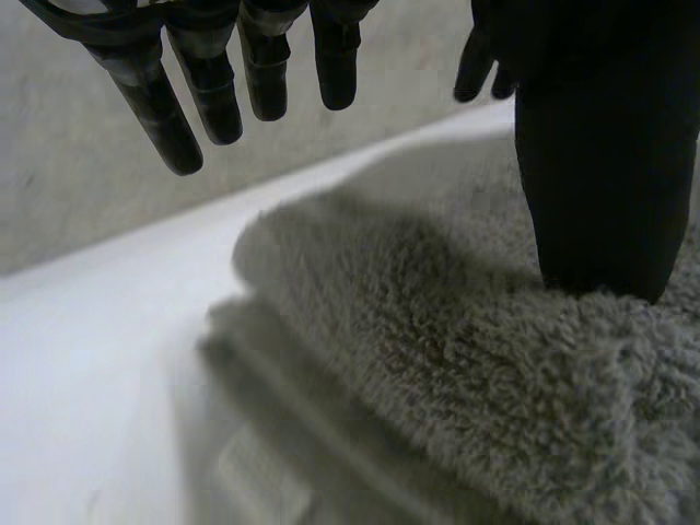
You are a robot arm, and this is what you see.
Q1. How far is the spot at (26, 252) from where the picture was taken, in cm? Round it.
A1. 55 cm

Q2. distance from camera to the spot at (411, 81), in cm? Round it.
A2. 76 cm

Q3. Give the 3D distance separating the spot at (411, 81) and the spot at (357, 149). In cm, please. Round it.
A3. 16 cm

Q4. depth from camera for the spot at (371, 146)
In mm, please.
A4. 752 mm

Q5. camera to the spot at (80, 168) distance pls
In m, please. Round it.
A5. 0.56 m

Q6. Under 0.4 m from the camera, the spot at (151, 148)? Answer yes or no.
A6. No

